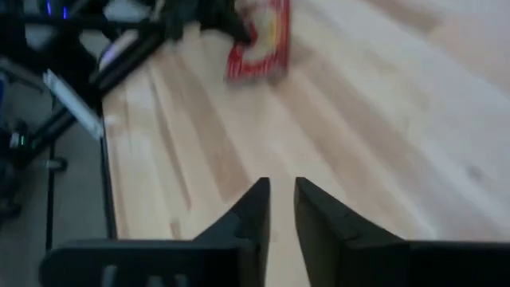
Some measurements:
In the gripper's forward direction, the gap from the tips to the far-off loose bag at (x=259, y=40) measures 355 millimetres.
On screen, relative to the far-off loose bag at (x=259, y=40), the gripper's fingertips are lower.
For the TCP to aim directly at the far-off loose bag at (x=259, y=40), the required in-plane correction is 7 millimetres left and 68 millimetres up.
